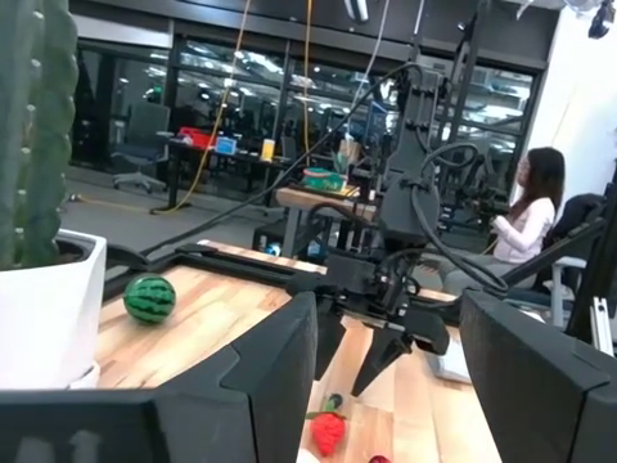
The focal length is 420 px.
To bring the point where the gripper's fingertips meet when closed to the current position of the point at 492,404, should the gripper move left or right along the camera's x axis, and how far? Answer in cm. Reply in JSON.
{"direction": "right", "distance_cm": 1.8}

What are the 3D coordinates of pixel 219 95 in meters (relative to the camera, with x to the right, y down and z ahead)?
(-0.991, -1.527, 4.801)

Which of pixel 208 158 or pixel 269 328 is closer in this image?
pixel 269 328

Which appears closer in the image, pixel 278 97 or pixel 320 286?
pixel 320 286

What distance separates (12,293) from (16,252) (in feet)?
0.144

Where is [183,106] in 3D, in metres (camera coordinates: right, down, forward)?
(-1.421, -1.437, 4.923)

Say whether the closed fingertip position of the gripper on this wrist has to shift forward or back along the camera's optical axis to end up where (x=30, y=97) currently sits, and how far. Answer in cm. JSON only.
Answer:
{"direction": "forward", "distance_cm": 21.4}

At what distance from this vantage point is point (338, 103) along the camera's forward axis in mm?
4489

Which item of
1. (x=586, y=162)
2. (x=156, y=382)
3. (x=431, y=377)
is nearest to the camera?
(x=156, y=382)

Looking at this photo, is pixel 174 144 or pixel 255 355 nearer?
pixel 255 355

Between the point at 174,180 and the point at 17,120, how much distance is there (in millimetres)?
4567

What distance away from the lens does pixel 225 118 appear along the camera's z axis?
4827 millimetres

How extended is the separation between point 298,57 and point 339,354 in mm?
4519

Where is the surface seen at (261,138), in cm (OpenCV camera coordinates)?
(-51.2, -104.3, 473.9)

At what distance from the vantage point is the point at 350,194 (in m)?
2.284

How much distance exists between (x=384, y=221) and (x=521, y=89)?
463.3cm

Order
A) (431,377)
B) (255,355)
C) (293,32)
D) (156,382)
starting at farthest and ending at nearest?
(293,32) > (431,377) > (156,382) > (255,355)

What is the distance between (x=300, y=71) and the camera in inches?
180.59

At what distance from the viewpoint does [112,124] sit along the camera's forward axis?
509.3 cm

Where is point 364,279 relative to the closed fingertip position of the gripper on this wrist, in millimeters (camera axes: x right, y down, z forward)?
(37, 29, 314)

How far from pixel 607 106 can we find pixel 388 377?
4.384 meters

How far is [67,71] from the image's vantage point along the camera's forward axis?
34.1cm

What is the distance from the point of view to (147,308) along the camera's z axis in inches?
21.09

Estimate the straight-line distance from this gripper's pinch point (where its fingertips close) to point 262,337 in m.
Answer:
0.041

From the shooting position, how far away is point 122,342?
1.637 feet

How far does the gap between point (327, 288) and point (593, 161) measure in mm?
4293

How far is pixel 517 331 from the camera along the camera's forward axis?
0.247 ft
